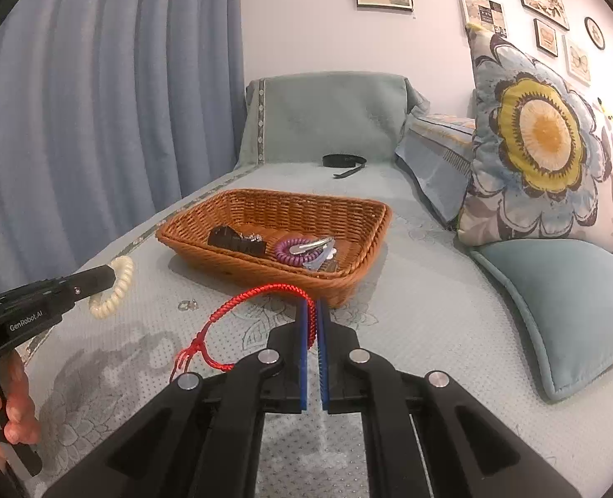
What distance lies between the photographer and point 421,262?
13.30 inches

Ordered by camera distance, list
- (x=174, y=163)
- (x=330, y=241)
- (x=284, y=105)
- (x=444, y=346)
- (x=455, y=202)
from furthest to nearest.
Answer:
(x=284, y=105) > (x=174, y=163) > (x=455, y=202) > (x=330, y=241) > (x=444, y=346)

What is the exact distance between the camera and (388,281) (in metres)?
0.301

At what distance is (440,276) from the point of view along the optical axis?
1.010 ft

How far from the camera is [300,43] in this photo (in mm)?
1027

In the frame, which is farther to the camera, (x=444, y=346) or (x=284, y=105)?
(x=284, y=105)

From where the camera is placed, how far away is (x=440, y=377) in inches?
2.49

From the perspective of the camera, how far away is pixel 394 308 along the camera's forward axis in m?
0.259

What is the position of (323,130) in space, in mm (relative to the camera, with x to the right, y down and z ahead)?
(75, -533, 1066)

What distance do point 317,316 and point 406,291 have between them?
21.0 centimetres

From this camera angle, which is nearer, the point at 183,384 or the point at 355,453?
the point at 183,384

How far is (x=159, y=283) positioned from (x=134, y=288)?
0.044 meters

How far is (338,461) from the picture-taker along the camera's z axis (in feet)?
0.414

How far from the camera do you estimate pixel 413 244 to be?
1.262 feet

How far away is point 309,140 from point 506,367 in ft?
3.657

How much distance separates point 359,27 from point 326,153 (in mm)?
751

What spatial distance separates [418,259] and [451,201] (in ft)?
0.653

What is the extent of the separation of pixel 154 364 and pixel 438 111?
147.3 cm

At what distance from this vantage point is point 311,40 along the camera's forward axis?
1009 mm

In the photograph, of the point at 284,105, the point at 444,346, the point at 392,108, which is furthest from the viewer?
the point at 284,105

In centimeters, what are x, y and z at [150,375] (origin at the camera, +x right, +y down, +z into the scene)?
(-14.6, 11.8, 18.6)

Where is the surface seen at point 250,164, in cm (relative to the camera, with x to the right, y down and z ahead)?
(-26.9, -40.5, 115.9)
